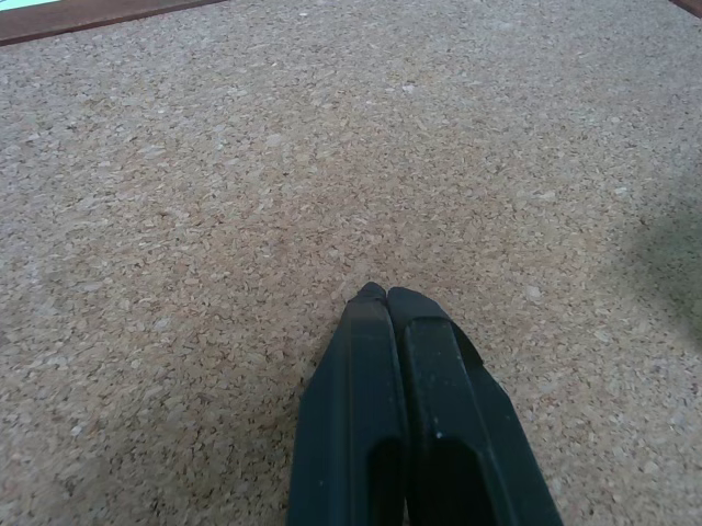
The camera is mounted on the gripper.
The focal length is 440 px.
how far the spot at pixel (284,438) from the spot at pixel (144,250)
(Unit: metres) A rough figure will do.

Best guess: 0.06 metres.

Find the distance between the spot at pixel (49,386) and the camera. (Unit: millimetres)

90 millimetres, roughly.

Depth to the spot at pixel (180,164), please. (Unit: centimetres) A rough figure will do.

12 centimetres.

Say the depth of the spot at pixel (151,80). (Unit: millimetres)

Roughly 143 millimetres.

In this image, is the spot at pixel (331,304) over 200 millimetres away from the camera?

no

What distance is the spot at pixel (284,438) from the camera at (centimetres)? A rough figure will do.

That's 9 centimetres.

